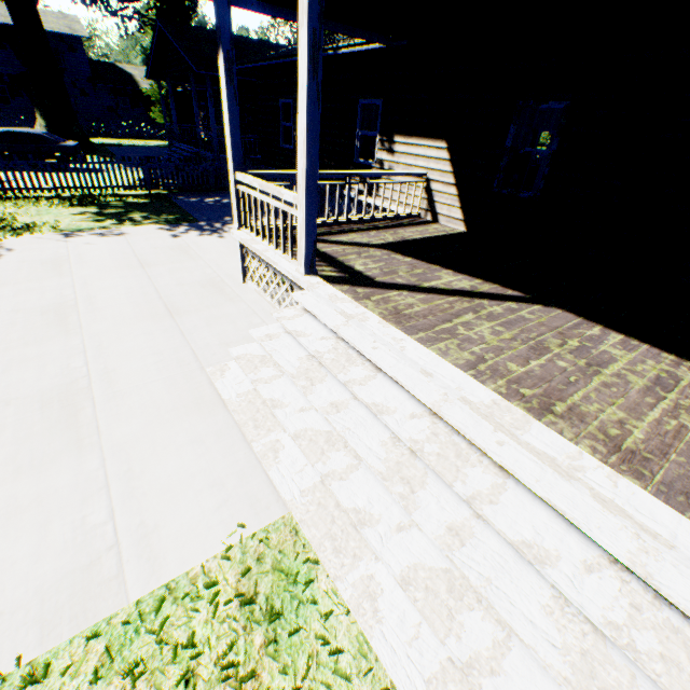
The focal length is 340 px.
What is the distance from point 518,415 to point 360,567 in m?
1.68

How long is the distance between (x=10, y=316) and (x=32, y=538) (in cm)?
434

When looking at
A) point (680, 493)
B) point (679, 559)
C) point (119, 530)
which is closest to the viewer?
point (679, 559)

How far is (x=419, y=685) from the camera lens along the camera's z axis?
2.04 meters

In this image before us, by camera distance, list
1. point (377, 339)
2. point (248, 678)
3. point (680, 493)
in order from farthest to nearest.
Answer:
point (377, 339)
point (680, 493)
point (248, 678)

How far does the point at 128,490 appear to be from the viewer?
10.2ft

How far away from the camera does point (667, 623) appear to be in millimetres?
1879

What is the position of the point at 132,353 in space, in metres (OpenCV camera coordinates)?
(-2.99, 0.11, 4.85)

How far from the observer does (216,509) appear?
303 centimetres

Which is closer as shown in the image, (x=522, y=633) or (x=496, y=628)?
(x=522, y=633)

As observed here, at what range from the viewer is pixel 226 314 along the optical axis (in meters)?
5.99

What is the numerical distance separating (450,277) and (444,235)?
2695mm

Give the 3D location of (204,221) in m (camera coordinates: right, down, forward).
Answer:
(-4.45, -3.91, 10.92)

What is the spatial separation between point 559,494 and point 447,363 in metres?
1.38

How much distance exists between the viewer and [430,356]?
3400 mm

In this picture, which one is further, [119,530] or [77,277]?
[77,277]

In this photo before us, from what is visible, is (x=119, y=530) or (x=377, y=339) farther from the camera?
(x=377, y=339)

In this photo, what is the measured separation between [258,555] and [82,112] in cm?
4973

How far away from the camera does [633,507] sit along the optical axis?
2137mm

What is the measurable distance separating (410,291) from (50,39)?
48436 millimetres

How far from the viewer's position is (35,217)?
9.94 meters

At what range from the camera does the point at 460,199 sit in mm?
8125

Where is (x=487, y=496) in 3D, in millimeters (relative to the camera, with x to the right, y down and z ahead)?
(1018, 1080, 2459)
